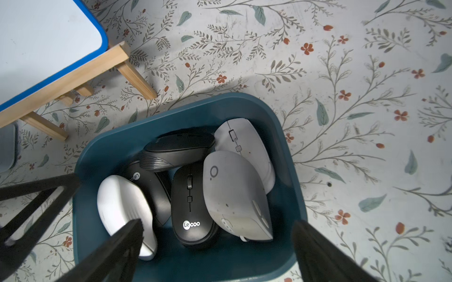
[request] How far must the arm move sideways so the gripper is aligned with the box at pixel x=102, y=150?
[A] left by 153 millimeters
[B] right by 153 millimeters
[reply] [A]
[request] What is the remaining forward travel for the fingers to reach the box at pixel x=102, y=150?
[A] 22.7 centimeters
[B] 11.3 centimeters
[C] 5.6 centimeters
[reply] [B]
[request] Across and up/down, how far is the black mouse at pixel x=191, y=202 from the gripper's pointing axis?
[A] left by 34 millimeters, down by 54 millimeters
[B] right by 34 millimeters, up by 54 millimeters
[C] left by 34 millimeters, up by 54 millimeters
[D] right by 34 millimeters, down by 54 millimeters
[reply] [A]
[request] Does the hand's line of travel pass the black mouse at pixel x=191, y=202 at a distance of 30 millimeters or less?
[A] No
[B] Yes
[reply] [A]
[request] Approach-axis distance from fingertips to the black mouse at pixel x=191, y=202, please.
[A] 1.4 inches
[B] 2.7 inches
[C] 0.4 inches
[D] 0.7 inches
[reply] [B]
